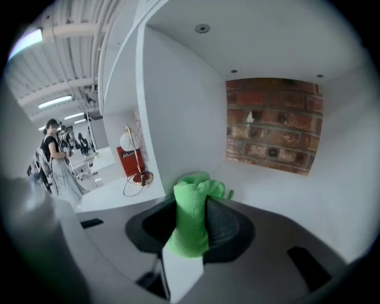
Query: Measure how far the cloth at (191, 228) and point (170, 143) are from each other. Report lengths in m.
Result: 0.102 metres
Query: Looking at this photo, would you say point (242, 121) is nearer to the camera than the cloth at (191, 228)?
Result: no
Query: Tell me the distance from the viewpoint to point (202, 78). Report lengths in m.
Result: 0.118 metres
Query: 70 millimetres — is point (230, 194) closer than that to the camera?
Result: no
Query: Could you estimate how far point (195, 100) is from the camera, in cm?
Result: 11.5 centimetres
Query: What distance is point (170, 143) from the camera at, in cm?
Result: 9.3 centimetres
